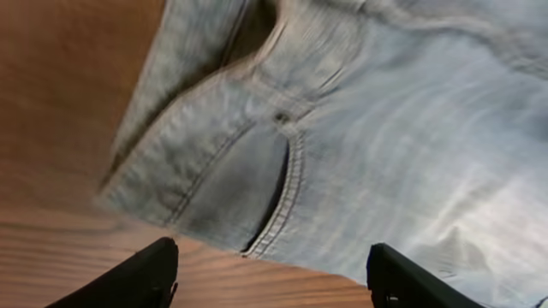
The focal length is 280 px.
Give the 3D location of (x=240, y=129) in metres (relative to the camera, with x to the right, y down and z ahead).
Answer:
(-0.023, -0.017, 0.185)

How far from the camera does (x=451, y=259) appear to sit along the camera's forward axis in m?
0.277

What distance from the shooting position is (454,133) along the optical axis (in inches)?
8.97

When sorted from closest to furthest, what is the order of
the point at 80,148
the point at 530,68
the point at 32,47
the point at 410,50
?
the point at 32,47, the point at 80,148, the point at 410,50, the point at 530,68

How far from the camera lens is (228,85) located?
0.172m

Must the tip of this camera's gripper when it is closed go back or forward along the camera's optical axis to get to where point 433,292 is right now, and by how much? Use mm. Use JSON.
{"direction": "back", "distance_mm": 34}

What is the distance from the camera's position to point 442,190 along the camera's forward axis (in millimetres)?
245

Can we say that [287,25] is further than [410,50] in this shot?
No

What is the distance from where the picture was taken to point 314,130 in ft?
0.650

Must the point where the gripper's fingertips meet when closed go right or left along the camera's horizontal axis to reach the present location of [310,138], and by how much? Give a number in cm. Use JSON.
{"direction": "right", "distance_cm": 2.6}

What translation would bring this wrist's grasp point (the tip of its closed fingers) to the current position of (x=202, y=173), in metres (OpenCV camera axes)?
(-0.049, -0.021, 0.096)

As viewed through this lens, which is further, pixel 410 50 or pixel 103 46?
pixel 410 50

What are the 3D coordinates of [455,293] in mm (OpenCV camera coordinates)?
(40, 31, 61)

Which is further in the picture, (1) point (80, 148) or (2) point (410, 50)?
(2) point (410, 50)

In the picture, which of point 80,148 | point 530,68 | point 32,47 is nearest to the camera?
point 32,47

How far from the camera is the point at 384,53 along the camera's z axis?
187mm

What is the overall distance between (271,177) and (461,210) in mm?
190

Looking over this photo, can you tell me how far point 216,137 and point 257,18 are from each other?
78 mm

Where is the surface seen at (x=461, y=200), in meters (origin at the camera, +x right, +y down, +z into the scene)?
(0.173, 0.042, 0.255)

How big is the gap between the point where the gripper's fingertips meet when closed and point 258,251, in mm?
134

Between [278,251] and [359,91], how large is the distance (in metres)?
0.139

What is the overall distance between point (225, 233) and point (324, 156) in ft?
0.310

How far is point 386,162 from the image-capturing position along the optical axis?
0.222m

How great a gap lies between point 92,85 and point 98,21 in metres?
0.035

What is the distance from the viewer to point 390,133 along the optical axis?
21.3 cm

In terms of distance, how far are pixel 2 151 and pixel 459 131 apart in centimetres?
31.7

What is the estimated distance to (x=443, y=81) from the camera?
0.207m
